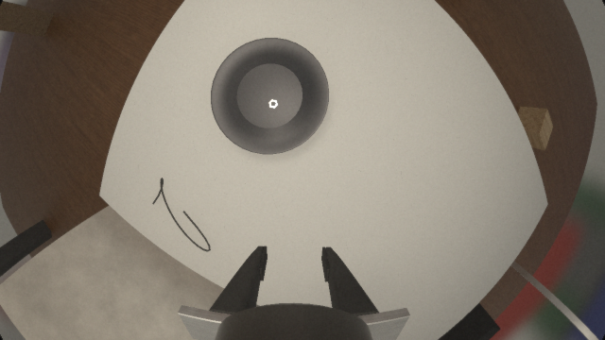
Input: the plate at column 265, row 83 or the point at column 400, row 215 nearer to camera
(A) the plate at column 265, row 83 (B) the point at column 400, row 215
Output: A
Input: i need the depth for the point at column 188, row 14
(A) 29.2 cm (B) 16.6 cm
Output: A
Input: Give the depth of the point at column 258, row 178 relative to the camera.
(A) 18.0 cm (B) 79.7 cm (C) 37.9 cm (D) 167.7 cm
Output: C
Input: Estimate the camera's range to the point at column 215, row 80.
(A) 51.3 cm (B) 31.3 cm
Output: B
Input: what's the real distance the plate at column 265, row 83 to the point at column 188, row 14
(A) 14.9 cm (B) 22.1 cm (C) 32.8 cm (D) 48.7 cm
Output: B
Input: What's the distance from my viewpoint to the point at column 337, row 132?
(A) 19.4 cm (B) 128.5 cm (C) 68.4 cm (D) 36.4 cm
Output: D
Input: depth from camera for the point at column 250, row 251
(A) 80.1 cm (B) 41.8 cm (C) 21.8 cm
Output: B
